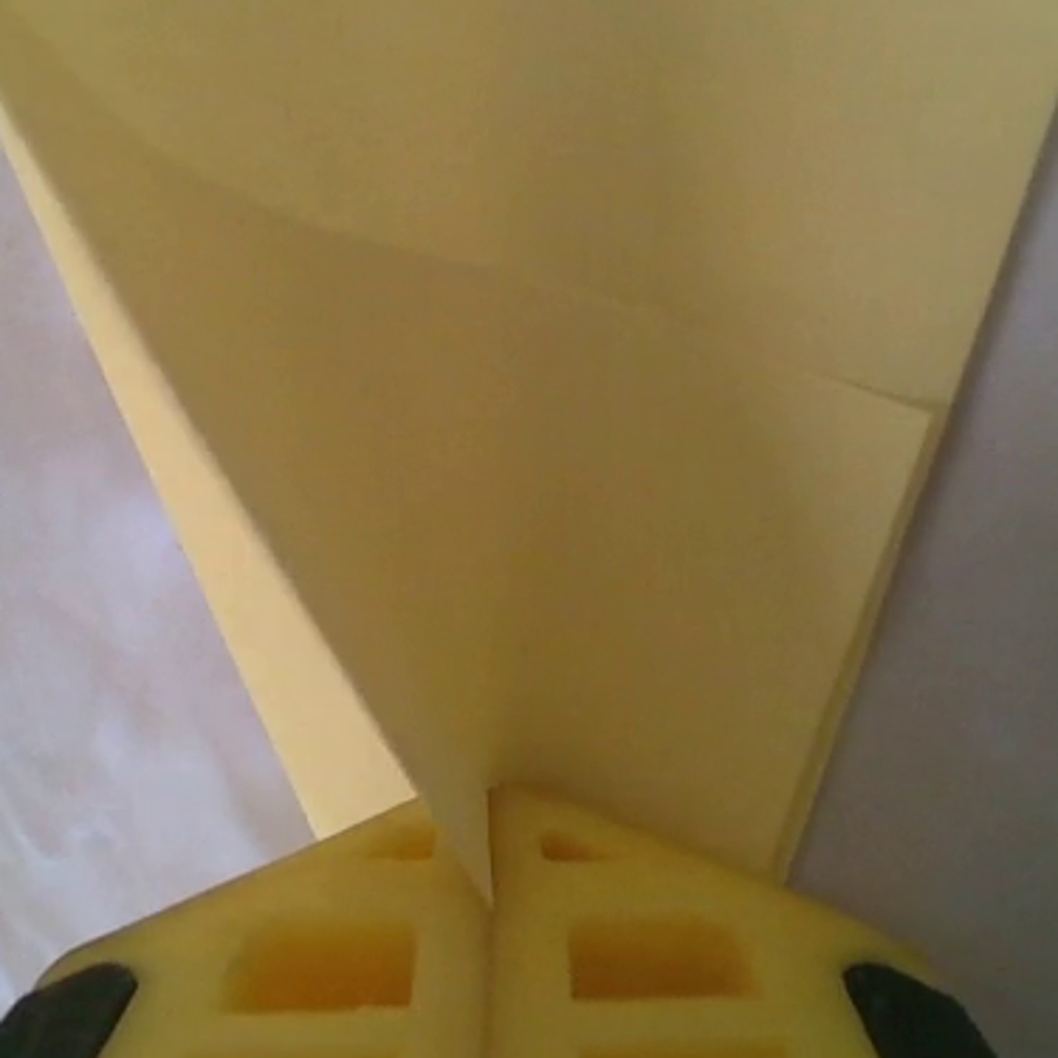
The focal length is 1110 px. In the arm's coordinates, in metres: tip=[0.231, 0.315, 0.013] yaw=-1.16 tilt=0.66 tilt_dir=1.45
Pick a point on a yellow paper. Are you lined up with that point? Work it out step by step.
Yellow paper: at (523, 134)
Spot straight below the gripper: (497, 839)
Error right in the image ~ 0.004 m
Error up in the image ~ 0.058 m
Image right, in the arm's axes = (cos(yaw), sin(yaw)) = (cos(-1.16), sin(-1.16)) = (0.399, -0.917)
Image up, in the arm's axes = (-sin(yaw), cos(yaw)) = (0.917, 0.399)
Move = error right * image right + error up * image up = 0.004 * (0.399, -0.917) + 0.058 * (0.917, 0.399) = (0.055, 0.019) m
New position = tip + move = (0.231, 0.315) + (0.055, 0.019) = (0.286, 0.334) m
Distance to move = sqrt(0.055**2 + 0.019**2) = 0.058 m
Lined up (within 0.02 m)? 0.058 >= 0.02, so no
